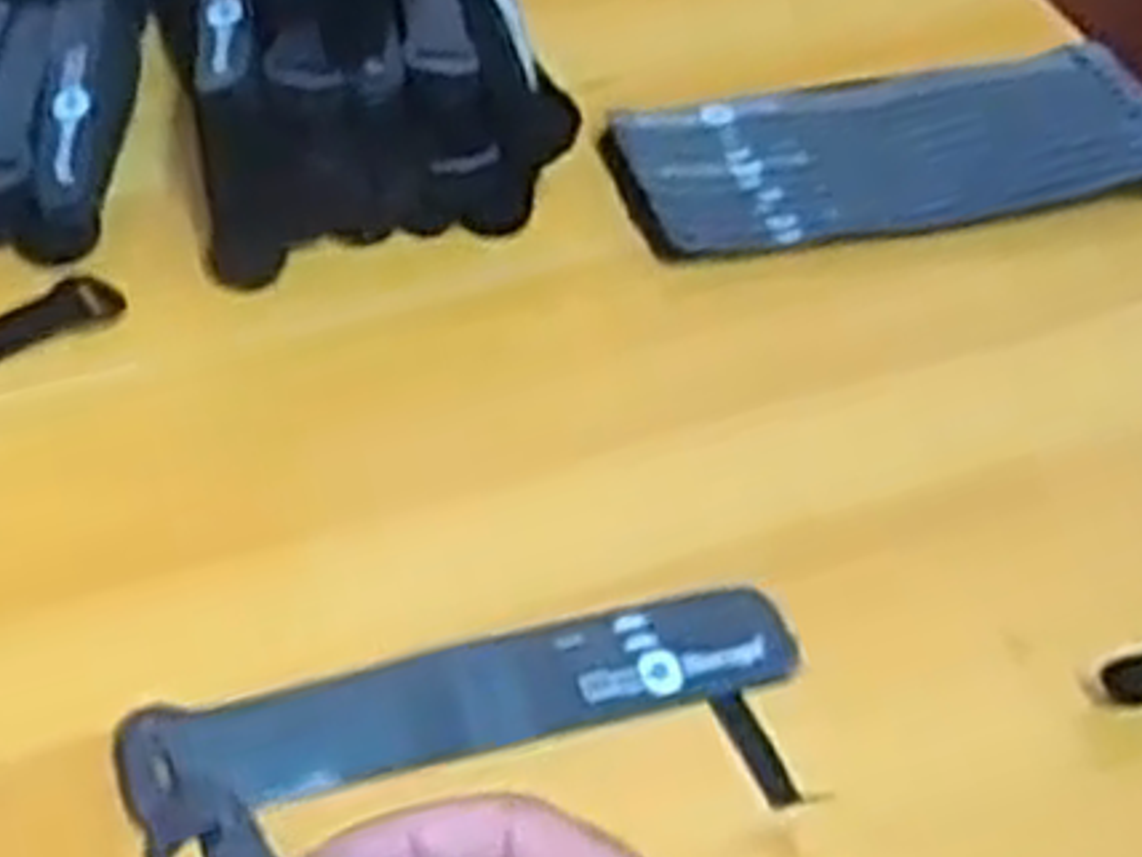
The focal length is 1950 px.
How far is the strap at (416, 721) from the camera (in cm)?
56.4
